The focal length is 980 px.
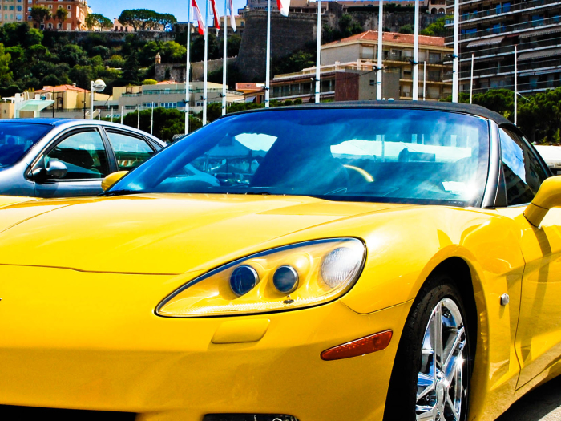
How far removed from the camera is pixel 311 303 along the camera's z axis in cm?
241

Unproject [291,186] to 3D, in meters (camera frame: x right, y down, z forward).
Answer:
(0.04, -0.09, 3.61)

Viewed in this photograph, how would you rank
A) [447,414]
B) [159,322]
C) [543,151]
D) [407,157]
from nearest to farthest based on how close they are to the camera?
[159,322]
[447,414]
[407,157]
[543,151]

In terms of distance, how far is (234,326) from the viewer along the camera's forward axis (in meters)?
2.34

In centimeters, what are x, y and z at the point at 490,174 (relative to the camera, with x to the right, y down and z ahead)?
(78, -13, 372)

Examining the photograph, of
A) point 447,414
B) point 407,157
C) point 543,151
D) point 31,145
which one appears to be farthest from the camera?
point 543,151

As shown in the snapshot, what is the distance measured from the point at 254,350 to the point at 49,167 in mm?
4046

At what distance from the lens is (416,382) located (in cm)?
268

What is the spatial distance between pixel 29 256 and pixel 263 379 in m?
0.80

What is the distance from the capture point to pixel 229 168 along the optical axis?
3.90m

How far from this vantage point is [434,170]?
12.0ft

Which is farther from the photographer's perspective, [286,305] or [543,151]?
[543,151]

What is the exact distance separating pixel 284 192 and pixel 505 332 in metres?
0.90

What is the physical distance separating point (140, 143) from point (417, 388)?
6.32 metres

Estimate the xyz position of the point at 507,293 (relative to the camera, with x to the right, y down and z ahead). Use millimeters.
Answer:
(760, 277, 3349)

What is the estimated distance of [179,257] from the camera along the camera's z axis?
8.55 feet

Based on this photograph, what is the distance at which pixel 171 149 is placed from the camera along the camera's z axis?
13.8 ft

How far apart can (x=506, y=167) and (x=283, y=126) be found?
0.90 m

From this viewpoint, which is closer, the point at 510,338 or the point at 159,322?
the point at 159,322

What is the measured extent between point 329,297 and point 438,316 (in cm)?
54

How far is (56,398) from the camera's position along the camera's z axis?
7.57 ft

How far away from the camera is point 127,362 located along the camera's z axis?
231 cm
